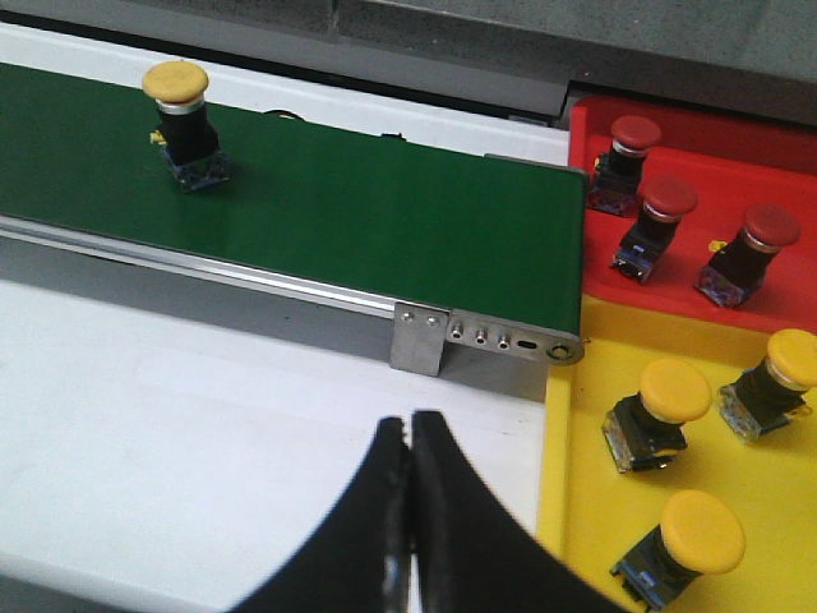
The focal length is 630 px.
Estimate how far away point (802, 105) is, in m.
0.533
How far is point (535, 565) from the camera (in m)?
0.068
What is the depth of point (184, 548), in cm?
34.1
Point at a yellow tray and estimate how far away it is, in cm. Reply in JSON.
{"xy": [596, 511], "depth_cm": 36.8}
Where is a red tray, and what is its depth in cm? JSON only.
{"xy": [742, 162], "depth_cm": 59.0}
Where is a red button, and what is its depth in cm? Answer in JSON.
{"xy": [636, 133], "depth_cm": 48.0}
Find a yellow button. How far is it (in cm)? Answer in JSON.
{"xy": [702, 533], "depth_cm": 28.8}
